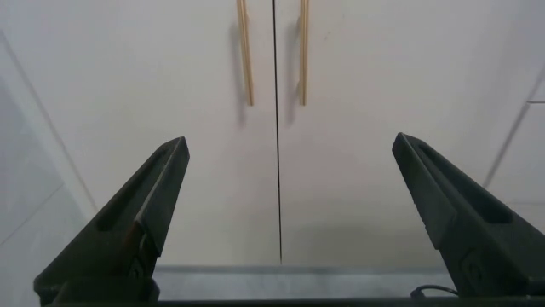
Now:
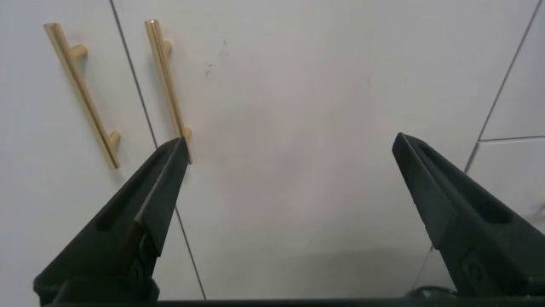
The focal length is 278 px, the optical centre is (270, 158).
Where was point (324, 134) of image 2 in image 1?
[406, 88]
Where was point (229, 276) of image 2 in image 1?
[309, 208]
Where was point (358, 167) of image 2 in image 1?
[426, 117]
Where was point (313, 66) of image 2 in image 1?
[408, 36]
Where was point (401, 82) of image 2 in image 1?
[467, 51]
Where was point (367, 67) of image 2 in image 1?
[444, 39]
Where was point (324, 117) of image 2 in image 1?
[409, 75]
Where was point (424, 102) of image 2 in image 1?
[482, 67]
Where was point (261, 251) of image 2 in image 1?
[340, 186]
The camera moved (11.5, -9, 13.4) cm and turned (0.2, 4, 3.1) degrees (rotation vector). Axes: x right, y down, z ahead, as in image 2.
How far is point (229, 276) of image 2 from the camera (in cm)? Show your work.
Same point in image 1: (309, 208)
Lens distortion: small
With the camera's turn undone = (309, 208) rotated by (-0.2, -4, -3.1) degrees = (292, 207)
Shift in y = 207 − 276 = -69 px
Pixels from centre = 207 − 158 = 49 px
Depth = (focal length × move down − pixels from centre × move ahead) ÷ shift = (278 × (-9) − 49 × 13.4) ÷ (-69) = (-2502 − 656.6) ÷ (-69) = -3158.6 ÷ (-69) = 45.8 cm
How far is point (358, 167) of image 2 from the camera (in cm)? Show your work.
Same point in image 1: (426, 117)
Lens distortion: small
With the camera's turn undone = (426, 117) rotated by (-0.2, -4, -3.1) degrees = (399, 112)
Shift in y = 112 − 167 = -55 px
Pixels from centre = 112 − 158 = -46 px
Depth = (focal length × move down − pixels from centre × move ahead) ÷ shift = (278 × (-9) − (-46) × 13.4) ÷ (-55) = (-2502 − (-616.4)) ÷ (-55) = -1885.6 ÷ (-55) = 34.3 cm
